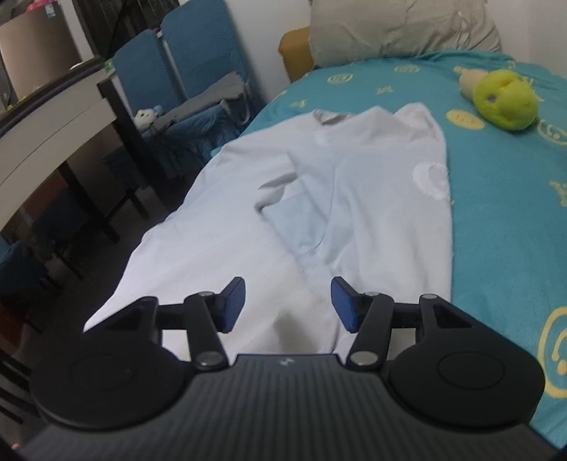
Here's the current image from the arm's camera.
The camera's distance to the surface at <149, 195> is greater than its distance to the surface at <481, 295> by 133.1 centimetres.
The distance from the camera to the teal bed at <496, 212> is 20.1 centimetres.
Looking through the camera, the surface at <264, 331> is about 18.2 centimetres away.
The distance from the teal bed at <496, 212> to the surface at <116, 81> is 182.3 centimetres.
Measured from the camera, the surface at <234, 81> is 96.0 centimetres away.
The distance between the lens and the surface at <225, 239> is 28.2 centimetres.
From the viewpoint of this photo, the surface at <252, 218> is 29.3 centimetres away.
